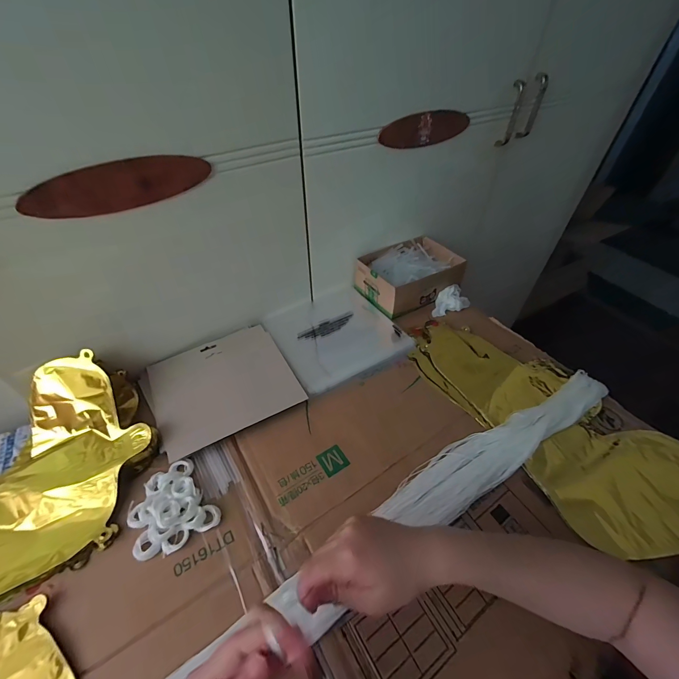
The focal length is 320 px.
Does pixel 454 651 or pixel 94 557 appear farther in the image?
pixel 94 557

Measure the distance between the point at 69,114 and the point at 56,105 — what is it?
0.057 feet

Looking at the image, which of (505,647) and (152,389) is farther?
(152,389)

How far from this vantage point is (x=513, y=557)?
299 mm

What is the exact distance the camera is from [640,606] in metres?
0.266

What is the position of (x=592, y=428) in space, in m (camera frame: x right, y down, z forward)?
(0.376, 0.133, 0.482)

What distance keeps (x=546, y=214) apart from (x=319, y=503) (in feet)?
3.925

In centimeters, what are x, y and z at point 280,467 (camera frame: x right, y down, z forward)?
(-7.7, 16.5, 42.0)

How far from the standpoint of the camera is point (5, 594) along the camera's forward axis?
330 millimetres

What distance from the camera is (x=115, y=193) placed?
36.5 cm

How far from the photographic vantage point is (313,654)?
0.989ft

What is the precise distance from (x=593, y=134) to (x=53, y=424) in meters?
1.328

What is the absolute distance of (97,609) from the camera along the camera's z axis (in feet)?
1.050

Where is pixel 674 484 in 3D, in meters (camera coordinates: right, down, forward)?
(0.435, 0.188, 0.421)

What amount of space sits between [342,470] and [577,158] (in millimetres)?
1060

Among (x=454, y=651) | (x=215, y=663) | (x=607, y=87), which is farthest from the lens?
(x=607, y=87)

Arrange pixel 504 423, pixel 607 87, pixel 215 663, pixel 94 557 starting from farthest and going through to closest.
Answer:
pixel 607 87, pixel 504 423, pixel 94 557, pixel 215 663

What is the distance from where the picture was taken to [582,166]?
3.012ft

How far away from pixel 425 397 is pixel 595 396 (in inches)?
10.23

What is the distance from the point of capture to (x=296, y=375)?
51.5 cm

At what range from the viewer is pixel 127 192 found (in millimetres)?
370

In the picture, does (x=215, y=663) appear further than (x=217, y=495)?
No

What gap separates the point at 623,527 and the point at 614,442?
0.117 metres
